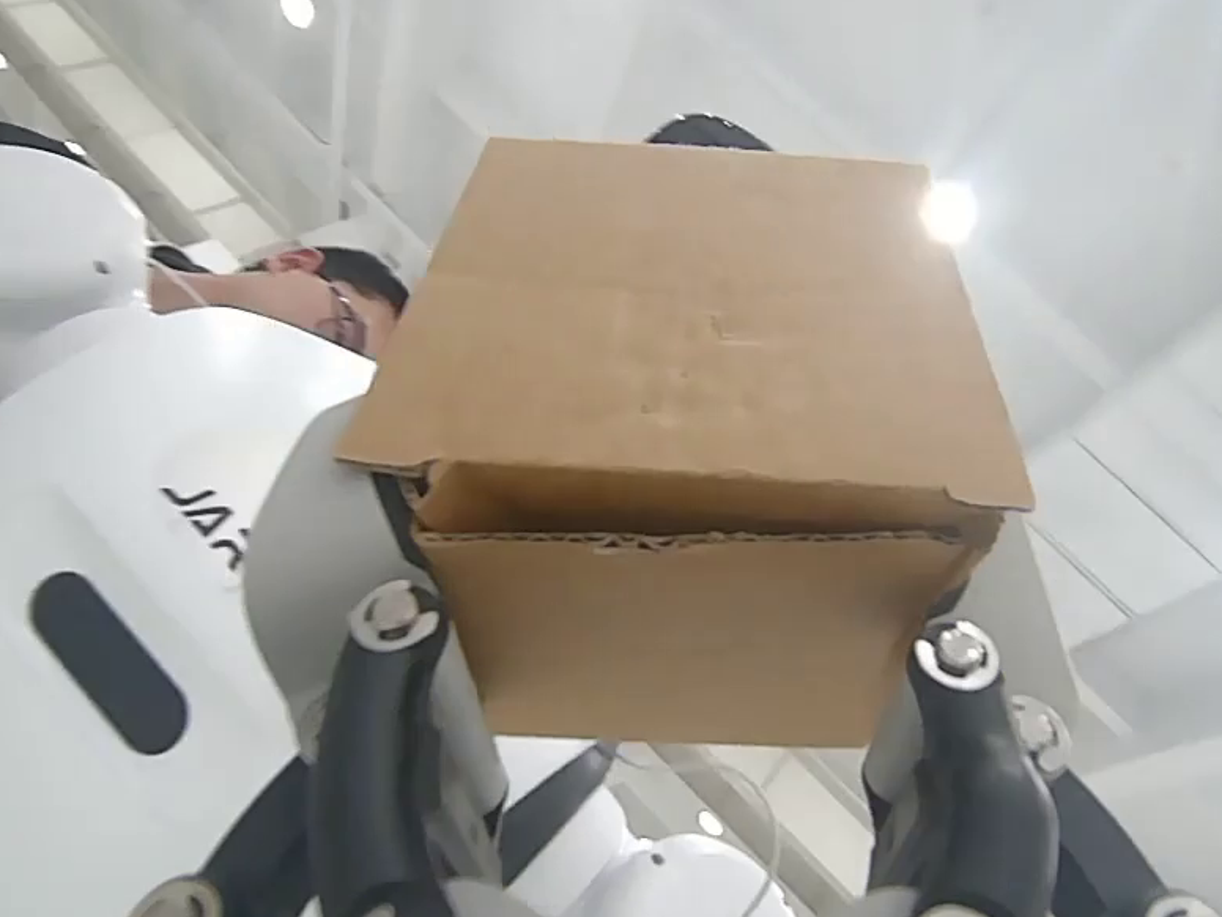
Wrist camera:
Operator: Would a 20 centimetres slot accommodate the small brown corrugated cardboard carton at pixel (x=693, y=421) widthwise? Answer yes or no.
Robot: yes
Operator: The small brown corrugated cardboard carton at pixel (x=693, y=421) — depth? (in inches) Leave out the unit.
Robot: 3.7
